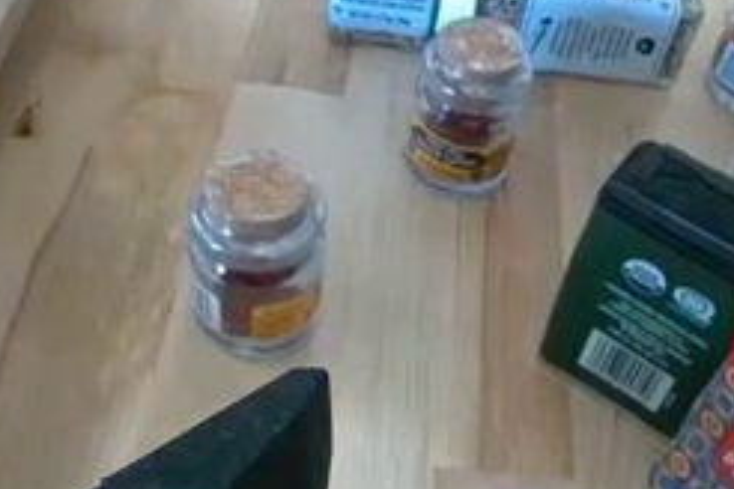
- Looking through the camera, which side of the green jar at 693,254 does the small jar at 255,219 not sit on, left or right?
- right
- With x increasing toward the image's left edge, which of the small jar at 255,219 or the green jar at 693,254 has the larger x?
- the small jar
